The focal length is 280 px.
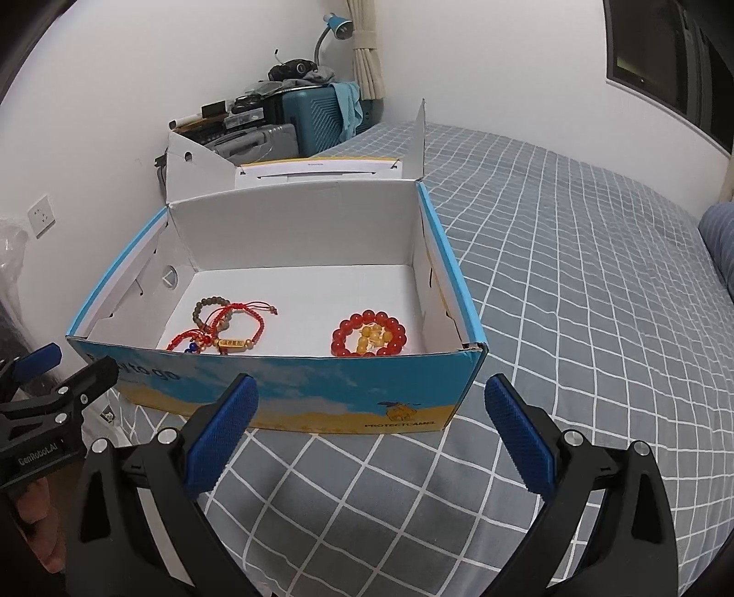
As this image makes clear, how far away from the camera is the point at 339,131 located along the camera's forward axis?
3.138ft

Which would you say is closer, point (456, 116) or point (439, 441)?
point (439, 441)

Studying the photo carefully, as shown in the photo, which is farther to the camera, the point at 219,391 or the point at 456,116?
the point at 456,116

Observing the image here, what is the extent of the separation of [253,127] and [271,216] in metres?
0.695

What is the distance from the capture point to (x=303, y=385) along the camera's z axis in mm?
153

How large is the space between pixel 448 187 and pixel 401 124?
0.623 metres

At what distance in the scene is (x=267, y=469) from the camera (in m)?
0.184

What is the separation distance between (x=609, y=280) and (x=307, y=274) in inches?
19.42

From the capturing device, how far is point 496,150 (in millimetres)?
821

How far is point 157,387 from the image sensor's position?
172 mm

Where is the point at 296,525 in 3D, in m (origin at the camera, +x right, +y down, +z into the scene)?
(-0.057, 0.166, 0.152)

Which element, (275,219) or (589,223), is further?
(589,223)

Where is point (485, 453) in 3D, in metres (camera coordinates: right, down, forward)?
(0.090, 0.124, 0.190)

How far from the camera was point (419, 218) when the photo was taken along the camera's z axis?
0.291 metres

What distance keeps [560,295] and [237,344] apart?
405mm

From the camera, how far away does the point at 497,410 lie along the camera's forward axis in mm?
95

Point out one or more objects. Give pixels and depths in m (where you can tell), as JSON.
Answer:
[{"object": "red bead bracelet", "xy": [369, 332]}, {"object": "cord bracelets", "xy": [239, 326]}, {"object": "bed", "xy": [573, 285], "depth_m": 0.344}]

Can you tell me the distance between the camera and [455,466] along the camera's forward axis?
185 mm
